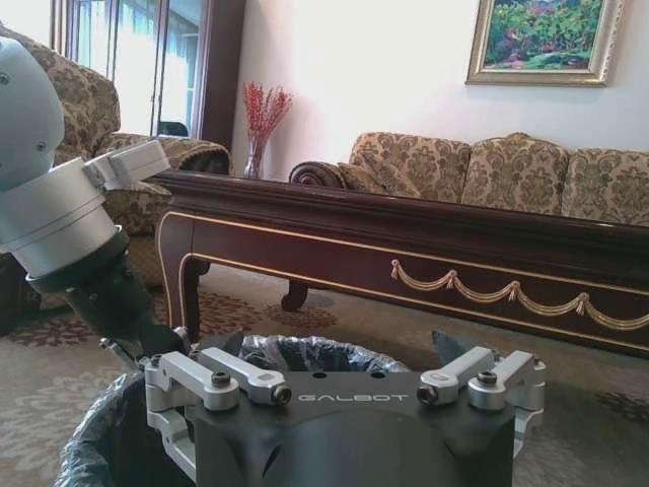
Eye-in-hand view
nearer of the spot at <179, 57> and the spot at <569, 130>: the spot at <569, 130>
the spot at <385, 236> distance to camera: 2.6 feet
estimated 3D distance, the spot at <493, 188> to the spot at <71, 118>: 7.1 feet
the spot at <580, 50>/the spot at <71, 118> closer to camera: the spot at <71, 118>
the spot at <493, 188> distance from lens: 7.6 feet
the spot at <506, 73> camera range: 8.3 feet
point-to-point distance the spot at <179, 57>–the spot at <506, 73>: 7.8 feet
